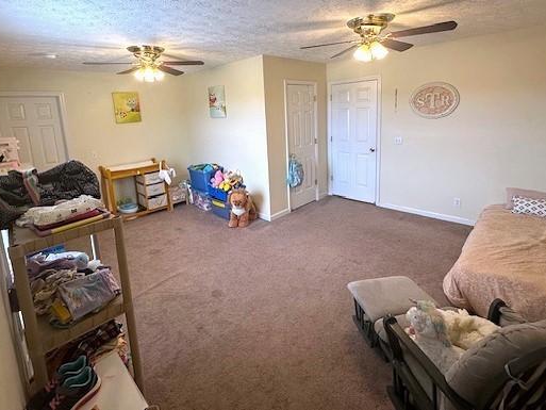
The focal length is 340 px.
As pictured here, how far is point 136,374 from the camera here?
1743 millimetres

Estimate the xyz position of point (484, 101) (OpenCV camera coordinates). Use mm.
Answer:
(2451, -1201, 4118)

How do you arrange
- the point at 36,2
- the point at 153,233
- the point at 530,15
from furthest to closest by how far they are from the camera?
the point at 153,233 → the point at 530,15 → the point at 36,2

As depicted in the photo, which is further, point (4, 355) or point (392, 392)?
point (392, 392)

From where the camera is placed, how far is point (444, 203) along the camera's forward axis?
15.4 ft

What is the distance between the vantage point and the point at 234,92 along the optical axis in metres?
4.97

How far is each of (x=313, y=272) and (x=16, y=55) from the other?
3907 mm

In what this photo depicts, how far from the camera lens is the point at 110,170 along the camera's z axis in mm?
5021

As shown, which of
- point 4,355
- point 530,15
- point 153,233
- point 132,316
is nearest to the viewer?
point 4,355

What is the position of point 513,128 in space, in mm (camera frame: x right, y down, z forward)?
(2694, -862, 4002)

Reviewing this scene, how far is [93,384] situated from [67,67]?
448 centimetres

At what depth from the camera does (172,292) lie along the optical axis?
3.11m

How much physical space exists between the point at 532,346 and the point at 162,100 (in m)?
5.77

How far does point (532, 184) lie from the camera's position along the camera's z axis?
399 centimetres

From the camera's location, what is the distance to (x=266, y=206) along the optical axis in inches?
194

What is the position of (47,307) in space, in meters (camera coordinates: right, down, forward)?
(-1.00, 0.45, 1.46)

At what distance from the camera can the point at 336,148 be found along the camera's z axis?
573 centimetres

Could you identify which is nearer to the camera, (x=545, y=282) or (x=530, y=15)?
(x=545, y=282)

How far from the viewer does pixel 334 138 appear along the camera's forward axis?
18.7 ft

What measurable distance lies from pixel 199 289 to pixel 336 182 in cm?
347

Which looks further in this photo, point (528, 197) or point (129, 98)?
point (129, 98)

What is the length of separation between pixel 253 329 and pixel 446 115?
3.63 meters

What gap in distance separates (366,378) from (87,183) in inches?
75.8
